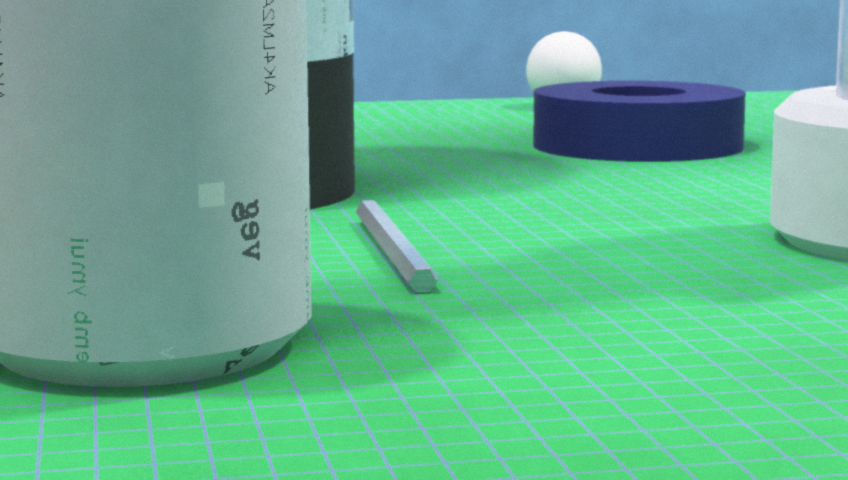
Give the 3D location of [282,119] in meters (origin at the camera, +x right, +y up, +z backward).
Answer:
(-0.024, 0.021, -0.279)

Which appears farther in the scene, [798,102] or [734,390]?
[798,102]

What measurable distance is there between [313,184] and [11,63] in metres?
0.182

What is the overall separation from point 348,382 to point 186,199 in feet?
0.138

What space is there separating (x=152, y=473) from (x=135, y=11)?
0.074 meters

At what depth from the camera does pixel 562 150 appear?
53.5cm

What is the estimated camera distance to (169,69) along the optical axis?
0.858ft

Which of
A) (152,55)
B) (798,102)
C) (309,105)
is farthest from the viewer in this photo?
(309,105)

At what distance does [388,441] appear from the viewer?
0.247m

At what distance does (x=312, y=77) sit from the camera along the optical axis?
1.427 feet

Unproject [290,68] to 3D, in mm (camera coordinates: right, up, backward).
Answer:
(-23, 29, -280)

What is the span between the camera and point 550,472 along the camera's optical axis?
0.233 m

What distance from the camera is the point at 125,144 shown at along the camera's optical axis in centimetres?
26.2

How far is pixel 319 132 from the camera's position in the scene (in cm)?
44.0

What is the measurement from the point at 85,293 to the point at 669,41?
2.701ft

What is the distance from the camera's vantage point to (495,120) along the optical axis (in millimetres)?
629

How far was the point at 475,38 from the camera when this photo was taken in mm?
1024

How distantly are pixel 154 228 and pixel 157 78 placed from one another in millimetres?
24

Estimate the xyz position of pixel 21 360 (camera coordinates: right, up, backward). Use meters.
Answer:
(-0.068, -0.020, -0.275)

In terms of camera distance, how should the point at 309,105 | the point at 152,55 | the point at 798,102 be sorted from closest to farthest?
the point at 152,55 < the point at 798,102 < the point at 309,105

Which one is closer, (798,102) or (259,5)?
(259,5)

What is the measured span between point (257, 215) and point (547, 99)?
0.906 ft

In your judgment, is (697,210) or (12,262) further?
(697,210)
